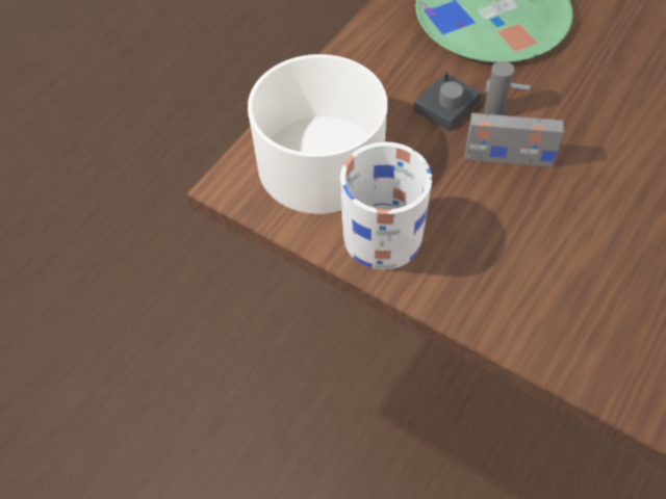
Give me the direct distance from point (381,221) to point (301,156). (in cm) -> 11.2
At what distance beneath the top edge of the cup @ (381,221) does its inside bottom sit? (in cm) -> 9.8
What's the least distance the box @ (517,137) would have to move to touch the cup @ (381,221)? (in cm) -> 10.3
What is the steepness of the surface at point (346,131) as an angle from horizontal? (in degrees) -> 0
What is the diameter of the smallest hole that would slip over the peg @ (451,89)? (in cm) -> 2.7
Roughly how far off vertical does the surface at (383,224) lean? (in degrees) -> 0
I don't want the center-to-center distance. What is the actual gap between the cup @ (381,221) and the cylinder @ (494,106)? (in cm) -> 17.5
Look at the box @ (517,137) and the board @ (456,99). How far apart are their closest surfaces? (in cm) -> 3.2
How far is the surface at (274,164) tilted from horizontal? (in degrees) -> 89
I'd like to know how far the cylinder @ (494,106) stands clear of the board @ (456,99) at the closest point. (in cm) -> 1.1
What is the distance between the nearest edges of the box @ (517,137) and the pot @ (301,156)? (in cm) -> 9.6
